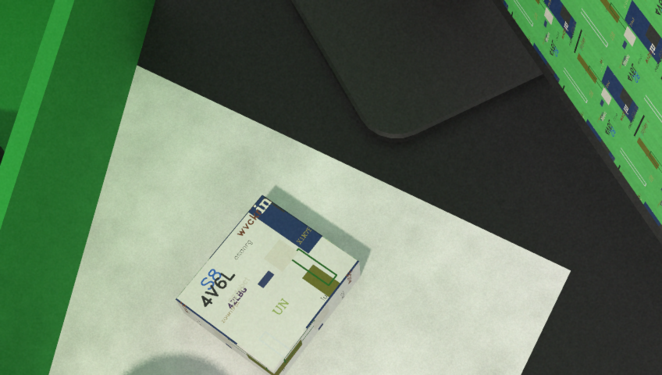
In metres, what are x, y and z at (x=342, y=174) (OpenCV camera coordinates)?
(0.007, -0.008, 0.643)

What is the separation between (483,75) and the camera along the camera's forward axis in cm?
65.7

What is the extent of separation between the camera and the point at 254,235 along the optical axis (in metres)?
0.598

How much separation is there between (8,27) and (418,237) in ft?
1.058

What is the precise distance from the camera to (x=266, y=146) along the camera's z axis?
654mm

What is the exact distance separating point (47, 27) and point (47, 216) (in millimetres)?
105

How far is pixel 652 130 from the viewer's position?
1.518ft

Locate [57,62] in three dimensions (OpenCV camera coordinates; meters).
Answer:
(-0.150, -0.069, 0.551)

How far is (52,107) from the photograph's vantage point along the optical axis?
0.553m

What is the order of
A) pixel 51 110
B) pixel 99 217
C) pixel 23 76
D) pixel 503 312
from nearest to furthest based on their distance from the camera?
pixel 51 110, pixel 503 312, pixel 99 217, pixel 23 76

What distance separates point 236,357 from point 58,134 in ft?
0.543

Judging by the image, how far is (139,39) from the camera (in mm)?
684

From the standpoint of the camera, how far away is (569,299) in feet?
1.973

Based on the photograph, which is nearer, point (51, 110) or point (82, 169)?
point (51, 110)

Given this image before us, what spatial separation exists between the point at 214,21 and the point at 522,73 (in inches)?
8.42

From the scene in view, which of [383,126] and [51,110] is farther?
[383,126]

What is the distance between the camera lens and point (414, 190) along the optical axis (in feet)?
2.088
